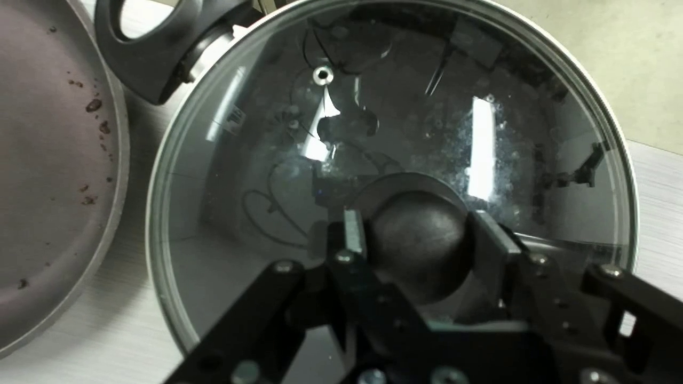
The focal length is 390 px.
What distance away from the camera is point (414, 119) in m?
0.21

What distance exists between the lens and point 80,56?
299 mm

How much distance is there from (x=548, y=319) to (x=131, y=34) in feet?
1.11

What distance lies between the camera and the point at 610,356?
0.258ft

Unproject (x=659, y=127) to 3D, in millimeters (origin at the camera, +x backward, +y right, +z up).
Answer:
(-1340, 1080, 227)

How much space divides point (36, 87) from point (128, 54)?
0.16 meters

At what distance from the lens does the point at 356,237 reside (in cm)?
14.1

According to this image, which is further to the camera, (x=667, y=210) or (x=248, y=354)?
(x=667, y=210)

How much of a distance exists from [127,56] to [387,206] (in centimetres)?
15.5

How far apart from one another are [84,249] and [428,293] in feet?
0.92

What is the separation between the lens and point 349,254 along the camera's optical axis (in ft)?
0.42

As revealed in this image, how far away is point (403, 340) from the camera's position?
0.08 meters

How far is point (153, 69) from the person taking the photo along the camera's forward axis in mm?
207

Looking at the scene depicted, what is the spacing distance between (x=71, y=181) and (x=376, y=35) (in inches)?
10.30

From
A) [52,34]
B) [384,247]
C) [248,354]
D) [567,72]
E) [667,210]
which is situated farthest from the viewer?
[667,210]

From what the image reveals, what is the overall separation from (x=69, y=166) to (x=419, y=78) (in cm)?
27.4

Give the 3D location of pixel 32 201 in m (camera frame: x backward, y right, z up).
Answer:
(-0.306, -0.242, -0.006)

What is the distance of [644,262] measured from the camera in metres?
0.34

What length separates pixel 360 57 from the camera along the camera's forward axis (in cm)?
20.9

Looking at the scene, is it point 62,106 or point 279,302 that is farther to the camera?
point 62,106

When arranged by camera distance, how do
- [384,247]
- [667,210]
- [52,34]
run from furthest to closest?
[667,210]
[52,34]
[384,247]

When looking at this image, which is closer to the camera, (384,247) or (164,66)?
(384,247)

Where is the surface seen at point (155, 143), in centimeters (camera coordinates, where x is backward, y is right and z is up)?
(-31.1, -14.9, 4.0)
